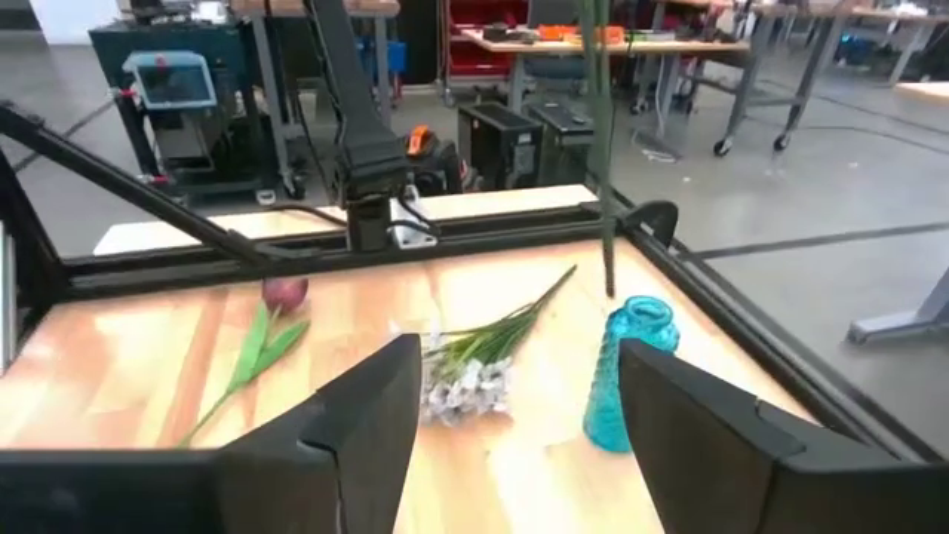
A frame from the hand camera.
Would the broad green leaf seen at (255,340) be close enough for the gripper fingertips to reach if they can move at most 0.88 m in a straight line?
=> yep
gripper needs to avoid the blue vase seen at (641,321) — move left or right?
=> left
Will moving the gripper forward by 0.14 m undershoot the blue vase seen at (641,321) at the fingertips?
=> yep
